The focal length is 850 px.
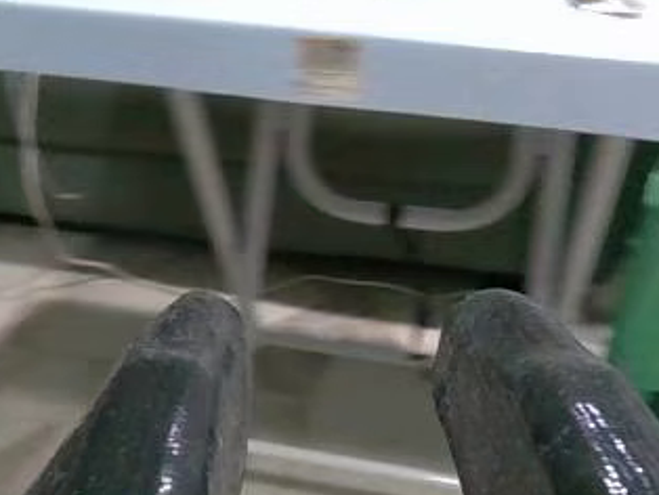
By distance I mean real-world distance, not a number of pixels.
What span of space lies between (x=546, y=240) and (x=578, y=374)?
2.747 feet

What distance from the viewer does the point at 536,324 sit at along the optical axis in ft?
0.284

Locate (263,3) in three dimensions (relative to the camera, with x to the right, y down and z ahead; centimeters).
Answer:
(-3.7, -13.6, 47.5)

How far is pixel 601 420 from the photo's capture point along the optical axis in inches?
2.66

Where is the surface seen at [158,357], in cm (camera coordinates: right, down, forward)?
(-1.6, 1.0, 7.7)

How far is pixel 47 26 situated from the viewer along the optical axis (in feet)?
1.540

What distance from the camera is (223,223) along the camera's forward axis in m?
0.913

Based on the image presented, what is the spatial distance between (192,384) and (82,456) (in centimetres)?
1.1

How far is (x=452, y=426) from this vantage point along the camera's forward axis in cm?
9.7

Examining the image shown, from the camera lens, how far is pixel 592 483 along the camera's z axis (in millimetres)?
63

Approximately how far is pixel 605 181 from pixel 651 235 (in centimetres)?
38.2

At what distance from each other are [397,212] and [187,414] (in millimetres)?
859

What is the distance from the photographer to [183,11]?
451mm

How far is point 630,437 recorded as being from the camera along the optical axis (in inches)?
2.61

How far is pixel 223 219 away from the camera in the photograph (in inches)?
35.73

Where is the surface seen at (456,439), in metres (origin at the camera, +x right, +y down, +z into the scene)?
(0.014, 0.022, 0.097)
